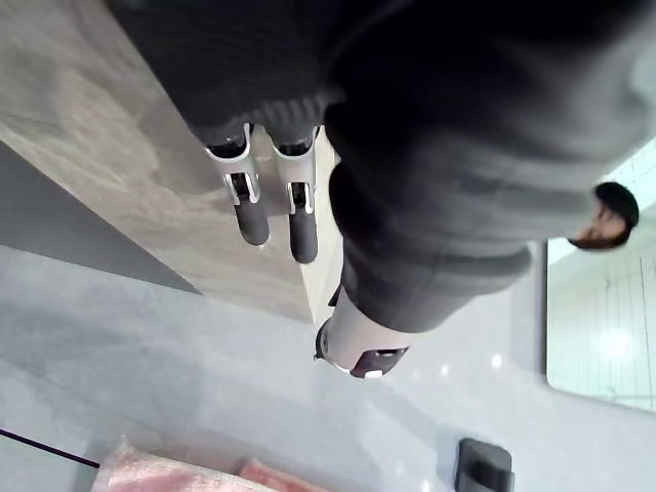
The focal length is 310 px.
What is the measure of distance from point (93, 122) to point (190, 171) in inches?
1.46

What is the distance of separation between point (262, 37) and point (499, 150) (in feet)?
0.163

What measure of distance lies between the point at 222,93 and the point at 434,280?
0.229 feet

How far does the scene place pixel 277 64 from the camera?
0.066 m

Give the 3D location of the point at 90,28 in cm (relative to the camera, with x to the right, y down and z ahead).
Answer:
(-6.8, -6.3, 8.5)

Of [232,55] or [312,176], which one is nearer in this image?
[232,55]

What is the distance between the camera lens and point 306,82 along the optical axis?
6.8 cm

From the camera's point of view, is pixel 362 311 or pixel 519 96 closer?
pixel 519 96

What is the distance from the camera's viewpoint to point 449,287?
74mm

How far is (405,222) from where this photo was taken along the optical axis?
6.4cm

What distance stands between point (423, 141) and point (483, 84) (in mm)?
11

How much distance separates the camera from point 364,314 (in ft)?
0.315

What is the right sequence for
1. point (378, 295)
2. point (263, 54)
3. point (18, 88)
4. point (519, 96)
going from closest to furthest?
point (519, 96) < point (263, 54) < point (378, 295) < point (18, 88)

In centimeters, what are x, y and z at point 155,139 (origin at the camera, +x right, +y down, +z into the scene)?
(-7.0, -4.5, 11.9)

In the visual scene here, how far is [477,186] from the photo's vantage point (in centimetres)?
5.4

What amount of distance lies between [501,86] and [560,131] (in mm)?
12

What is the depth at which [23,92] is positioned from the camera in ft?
0.387

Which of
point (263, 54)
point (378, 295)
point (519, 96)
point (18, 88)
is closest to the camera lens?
point (519, 96)

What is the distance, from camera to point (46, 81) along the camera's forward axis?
11.0 centimetres

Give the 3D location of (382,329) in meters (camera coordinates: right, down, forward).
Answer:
(0.014, 0.023, 0.097)

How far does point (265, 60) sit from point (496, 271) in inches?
2.67

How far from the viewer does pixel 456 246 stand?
0.066m

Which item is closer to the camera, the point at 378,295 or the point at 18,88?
the point at 378,295
